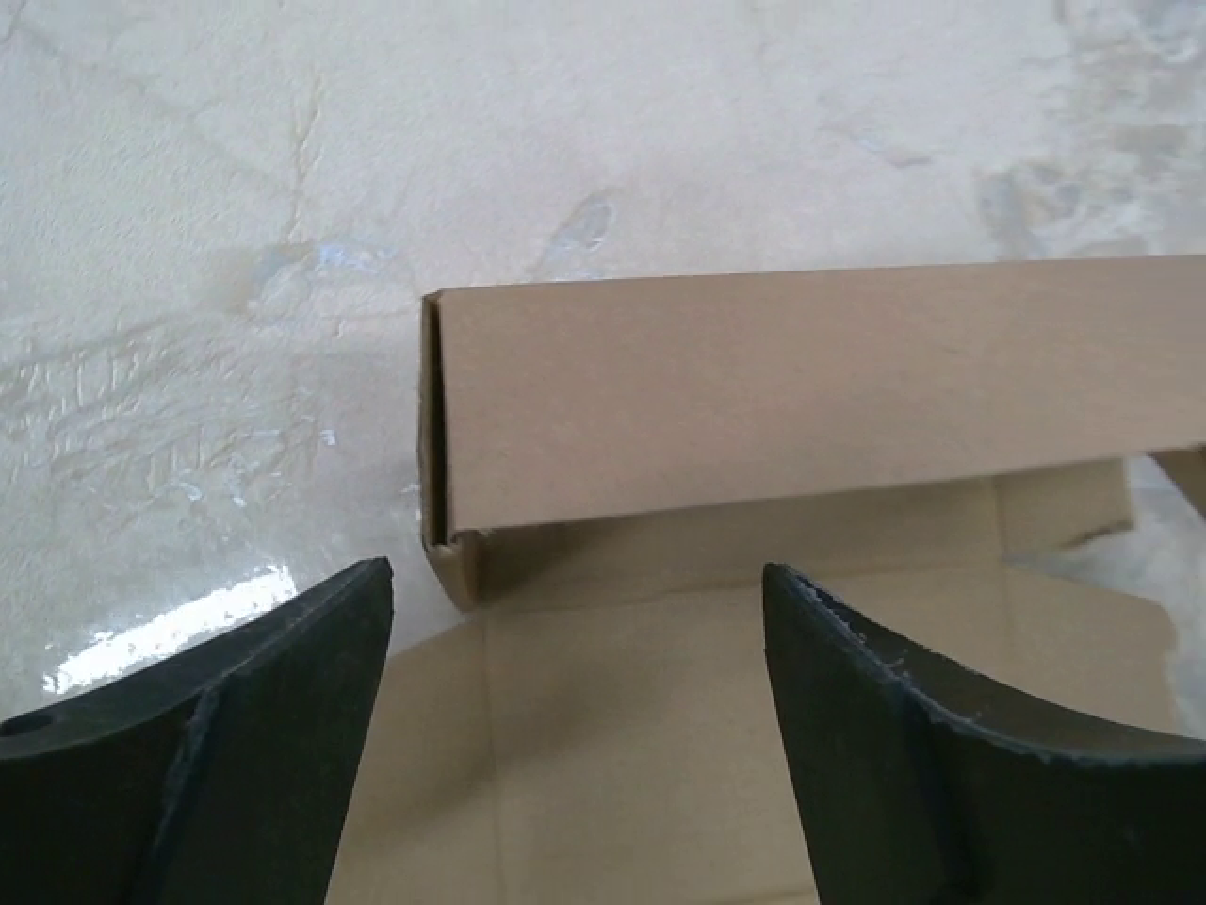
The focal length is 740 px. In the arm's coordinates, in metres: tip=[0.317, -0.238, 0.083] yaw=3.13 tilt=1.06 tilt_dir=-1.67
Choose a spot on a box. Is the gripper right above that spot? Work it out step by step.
Box: pixel (890, 432)
Where the gripper would land: (543, 591)
Error right in the image: about 0.056 m
Error up in the image: about 0.027 m
Image right, in the arm's axes = (cos(yaw), sin(yaw)) = (cos(3.13), sin(3.13)) = (-1.000, 0.012)
Image up, in the arm's axes = (-sin(yaw), cos(yaw)) = (-0.012, -1.000)
Move = error right * image right + error up * image up = 0.056 * (-1.000, 0.012) + 0.027 * (-0.012, -1.000) = (-0.056, -0.026) m
Goal = tip + move = (0.317, -0.238) + (-0.056, -0.026) = (0.261, -0.264) m
Length of the move = sqrt((-0.056)^2 + (-0.026)^2) = 0.062 m
Lined up (within 0.02 m)? 0.062 >= 0.02, so no
